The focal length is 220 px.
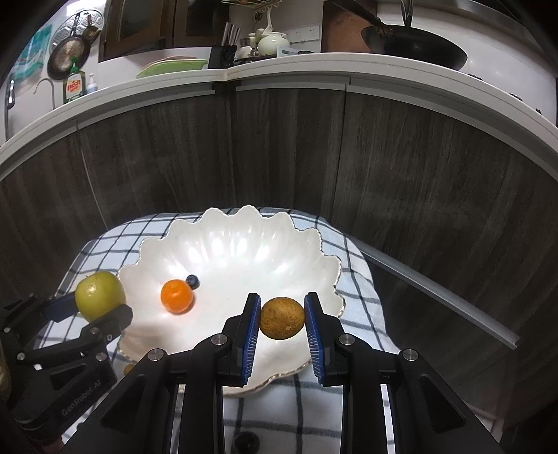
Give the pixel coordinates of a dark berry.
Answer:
[246, 442]

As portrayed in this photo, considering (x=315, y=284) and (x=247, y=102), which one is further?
(x=247, y=102)

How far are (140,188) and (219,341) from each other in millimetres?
572

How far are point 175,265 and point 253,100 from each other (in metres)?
0.45

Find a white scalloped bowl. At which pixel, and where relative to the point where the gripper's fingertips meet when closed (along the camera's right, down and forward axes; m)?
(243,244), offset (-0.061, -0.029, 0.211)

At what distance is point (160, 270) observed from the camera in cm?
28.8

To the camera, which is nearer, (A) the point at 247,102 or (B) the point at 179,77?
(B) the point at 179,77

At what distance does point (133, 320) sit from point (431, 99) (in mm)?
525

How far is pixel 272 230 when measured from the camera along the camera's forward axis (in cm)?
33.1

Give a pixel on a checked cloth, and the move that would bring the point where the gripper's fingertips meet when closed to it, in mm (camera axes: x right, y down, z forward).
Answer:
(352,279), offset (105, 22, 176)

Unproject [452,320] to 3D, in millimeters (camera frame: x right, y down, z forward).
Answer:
(381, 178, 341)

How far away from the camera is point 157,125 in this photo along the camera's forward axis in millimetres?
433

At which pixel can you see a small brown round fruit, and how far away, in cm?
(281, 318), 10.5 cm

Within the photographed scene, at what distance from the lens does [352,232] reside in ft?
1.54

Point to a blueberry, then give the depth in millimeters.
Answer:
(191,281), 285 millimeters

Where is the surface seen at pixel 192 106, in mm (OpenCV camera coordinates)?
(-247, -368, 475)

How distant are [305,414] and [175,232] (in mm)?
308

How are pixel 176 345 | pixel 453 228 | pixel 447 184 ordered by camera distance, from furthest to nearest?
pixel 453 228 > pixel 447 184 > pixel 176 345

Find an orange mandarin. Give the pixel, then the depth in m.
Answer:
(176,295), 0.242 m

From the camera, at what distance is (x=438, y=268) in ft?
1.12

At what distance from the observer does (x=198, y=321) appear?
248 mm

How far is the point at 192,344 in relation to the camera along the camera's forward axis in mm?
220

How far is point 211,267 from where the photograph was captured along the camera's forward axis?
0.33 meters
